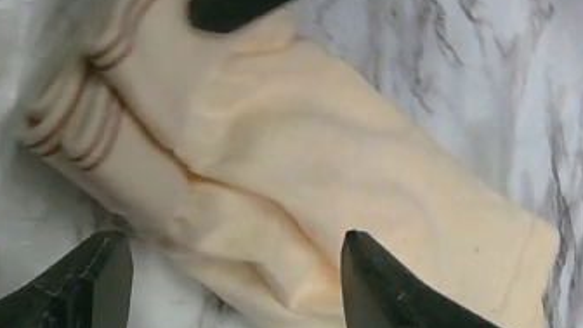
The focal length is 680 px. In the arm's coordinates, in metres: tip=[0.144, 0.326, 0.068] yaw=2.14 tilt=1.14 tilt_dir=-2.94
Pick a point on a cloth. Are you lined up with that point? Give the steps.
Cloth: at (243, 146)
Spot straight below the gripper: (118, 253)
Error right in the picture ≈ 0.027 m
Error up in the picture ≈ 0.029 m
Picture right, in the arm's axes = (cos(yaw), sin(yaw)) = (cos(2.14), sin(2.14)) = (-0.539, 0.842)
Picture up, in the arm's axes = (-sin(yaw), cos(yaw)) = (-0.842, -0.539)
Move = error right * picture right + error up * picture up = 0.027 * (-0.539, 0.842) + 0.029 * (-0.842, -0.539) = (-0.039, 0.007) m
Goal = tip + move = (0.144, 0.326) + (-0.039, 0.007) = (0.105, 0.333) m
Distance to move = sqrt((-0.039)^2 + 0.007^2) = 0.040 m
Lined up (within 0.02 m)? 0.040 >= 0.02, so no
